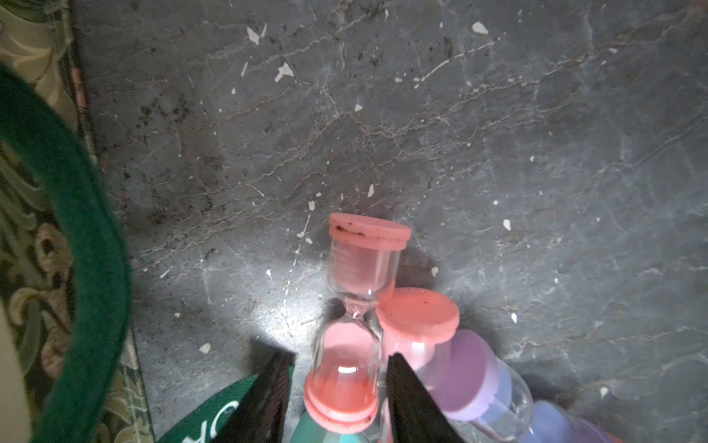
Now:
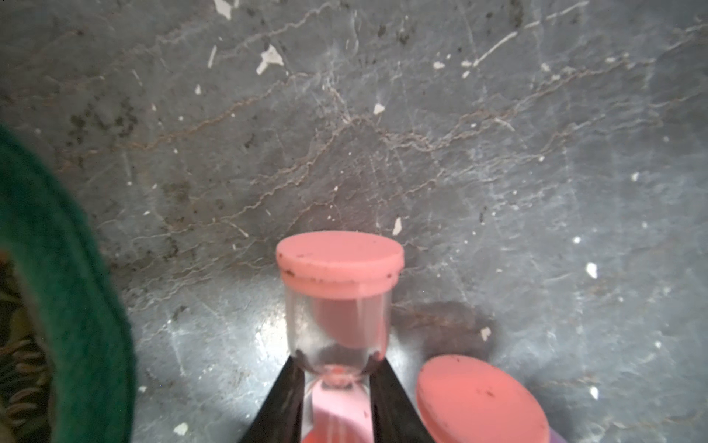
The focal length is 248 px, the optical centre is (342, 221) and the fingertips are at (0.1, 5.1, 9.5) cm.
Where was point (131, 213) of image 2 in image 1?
[179, 177]
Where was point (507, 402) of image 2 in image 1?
[435, 306]
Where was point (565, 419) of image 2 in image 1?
[494, 339]
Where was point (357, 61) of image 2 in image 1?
[343, 75]
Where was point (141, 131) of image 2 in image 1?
[191, 118]
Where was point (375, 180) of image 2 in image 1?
[355, 157]
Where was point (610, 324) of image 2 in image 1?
[522, 264]
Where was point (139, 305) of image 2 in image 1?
[180, 247]
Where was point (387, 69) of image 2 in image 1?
[364, 81]
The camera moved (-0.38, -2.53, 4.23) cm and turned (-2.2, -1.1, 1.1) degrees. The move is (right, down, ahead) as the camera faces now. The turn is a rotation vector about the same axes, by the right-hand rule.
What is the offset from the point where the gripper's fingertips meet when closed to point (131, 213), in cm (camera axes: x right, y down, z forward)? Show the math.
In image 1: (179, 177)
Lens distortion: small
Corrected for the turn = (179, 177) rotated by (2.2, 1.1, -1.1) degrees = (184, 171)
Shift in x = 184 − 131 = 53 px
Pixels from centre = 184 − 342 = -158 px
Depth = (focal length × move right − pixels from centre × move ahead) ÷ shift = (248 × (-0.38) − (-158) × 4.23) ÷ 53 = (-94.24 − (-668.34)) ÷ 53 = 574.1 ÷ 53 = 10.8 cm
Right of the camera = (x − centre x) × depth ÷ focal length = (131 − 342) × 10.8 ÷ 248 = -9.2 cm
Down from the camera = (y − centre y) × depth ÷ focal length = (213 − 221) × 10.8 ÷ 248 = -0.3 cm
From the fingertips = (right, down, depth) − fingertips = (-9.2, -0.3, 10.8) − (0.1, 5.1, 9.5) = (-9.3, -5.4, 1.3) cm
Between the fingers? no
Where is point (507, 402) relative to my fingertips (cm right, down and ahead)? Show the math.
In image 1: (435, 306)
Lens distortion: small
Corrected for the turn = (435, 306) rotated by (2.2, 1.1, -1.1) degrees = (441, 294)
Shift in y = 294 − 402 = -108 px
Pixels from centre = 294 − 221 = 73 px
Depth = (focal length × move down − pixels from centre × move ahead) ÷ shift = (248 × (-2.53) − 73 × 4.23) ÷ (-108) = (-627.44 − 308.79) ÷ (-108) = -936.23 ÷ (-108) = 8.7 cm
Right of the camera ≈ 5.8 cm
Down from the camera ≈ 5.9 cm
From the fingertips = (right, down, depth) − fingertips = (5.8, 5.9, 8.7) − (0.1, 5.1, 9.5) = (5.7, 0.8, -0.8) cm
Between the fingers? no
